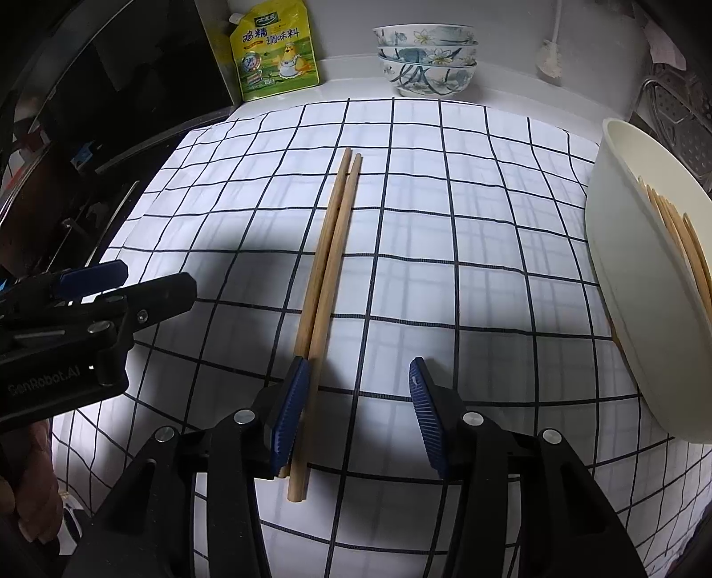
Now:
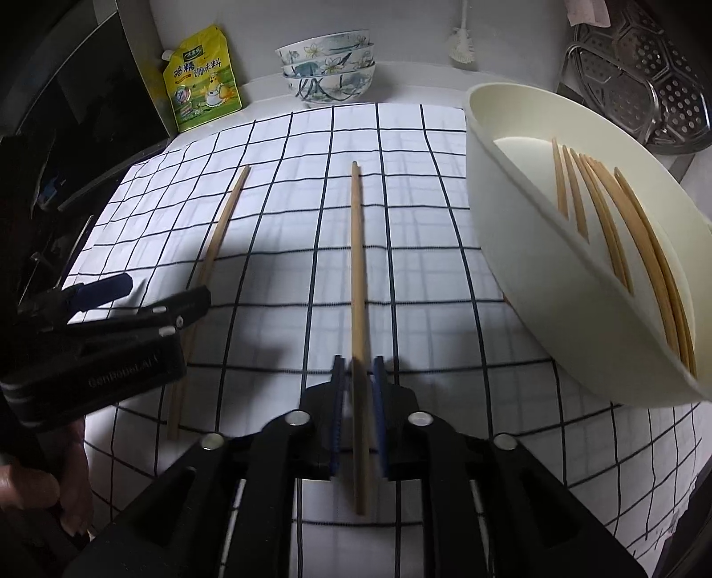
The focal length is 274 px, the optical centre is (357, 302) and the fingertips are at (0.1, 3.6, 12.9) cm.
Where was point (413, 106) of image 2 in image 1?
[519, 117]
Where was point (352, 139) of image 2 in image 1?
[462, 141]
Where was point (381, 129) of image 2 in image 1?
[491, 135]
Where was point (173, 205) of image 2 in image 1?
[252, 179]
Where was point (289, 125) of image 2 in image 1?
[391, 111]
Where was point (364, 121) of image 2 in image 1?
[473, 123]
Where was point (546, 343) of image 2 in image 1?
[640, 380]
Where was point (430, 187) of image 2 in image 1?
[547, 211]
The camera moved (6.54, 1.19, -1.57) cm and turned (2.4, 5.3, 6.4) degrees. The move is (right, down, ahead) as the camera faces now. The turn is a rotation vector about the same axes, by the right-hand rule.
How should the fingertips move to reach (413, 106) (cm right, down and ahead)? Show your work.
Same point in image 1: (519, 117)
Lens distortion: too large to triangulate
Depth by eye ~ 22.8 cm
Right of the camera ~ 5.9 cm
Down from the camera ~ -20.6 cm
Offset = (right, down, depth) - fingertips = (5.9, -20.6, 22.8) - (0.1, 3.6, 12.9) = (5.8, -24.2, 9.9) cm
Would the fingertips close on that exact spot? no
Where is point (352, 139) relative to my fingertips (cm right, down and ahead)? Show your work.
Same point in image 1: (462, 141)
Lens distortion: too large to triangulate
Depth by eye ~ 23.2 cm
Right of the camera ~ -0.5 cm
Down from the camera ~ -15.8 cm
Offset = (right, down, depth) - fingertips = (-0.5, -15.8, 23.2) - (0.1, 3.6, 12.9) = (-0.6, -19.4, 10.3) cm
Would the fingertips close on that exact spot? no
